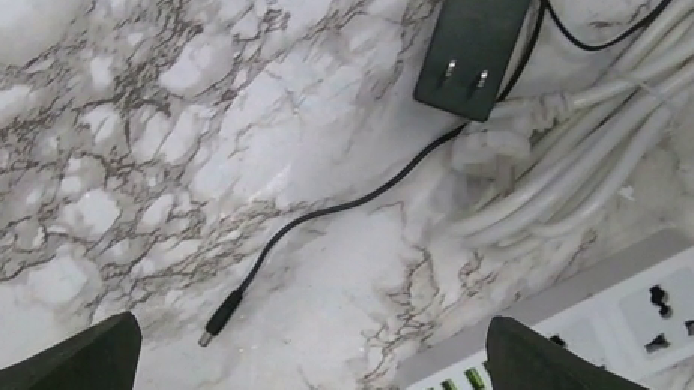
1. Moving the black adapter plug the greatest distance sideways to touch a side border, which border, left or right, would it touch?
left
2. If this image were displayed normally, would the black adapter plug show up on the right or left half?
right
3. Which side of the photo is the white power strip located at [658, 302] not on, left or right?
left
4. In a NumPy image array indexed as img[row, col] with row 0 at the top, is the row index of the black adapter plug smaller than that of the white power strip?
yes
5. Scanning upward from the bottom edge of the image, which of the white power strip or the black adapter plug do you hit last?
the black adapter plug
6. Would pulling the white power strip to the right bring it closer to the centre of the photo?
no
